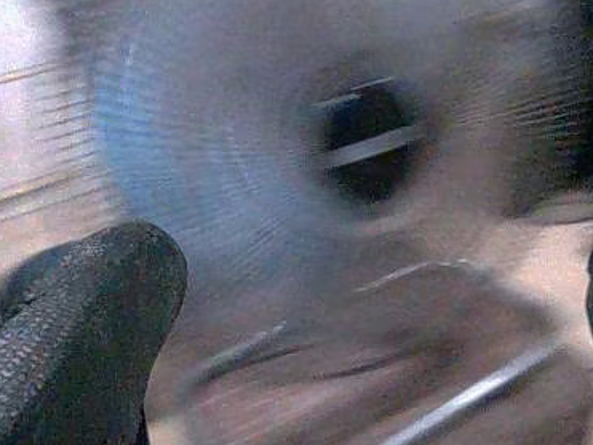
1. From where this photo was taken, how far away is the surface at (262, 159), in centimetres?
43.7 centimetres
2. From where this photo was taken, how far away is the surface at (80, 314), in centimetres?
7.3 centimetres
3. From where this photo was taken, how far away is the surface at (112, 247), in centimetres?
8.6 centimetres
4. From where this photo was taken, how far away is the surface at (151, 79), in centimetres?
40.8 centimetres
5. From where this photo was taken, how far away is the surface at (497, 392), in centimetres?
62.5 centimetres
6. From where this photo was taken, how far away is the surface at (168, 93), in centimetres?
41.2 centimetres
